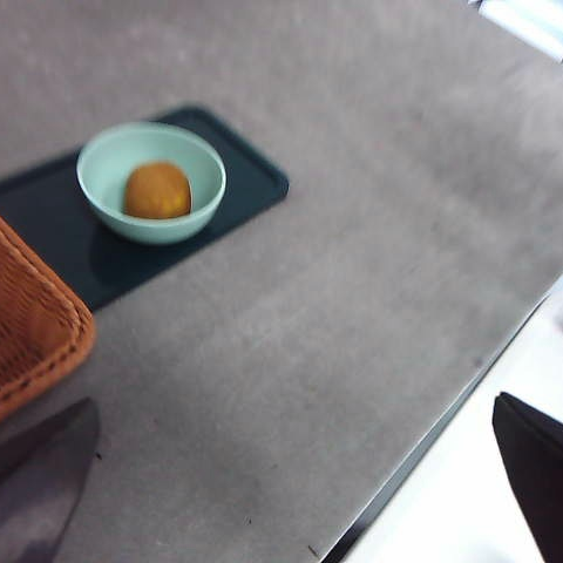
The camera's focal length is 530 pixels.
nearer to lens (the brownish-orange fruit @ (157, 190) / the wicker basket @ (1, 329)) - The wicker basket.
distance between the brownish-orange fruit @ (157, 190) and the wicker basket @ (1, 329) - 16 centimeters.
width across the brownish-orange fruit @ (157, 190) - 5 centimeters.
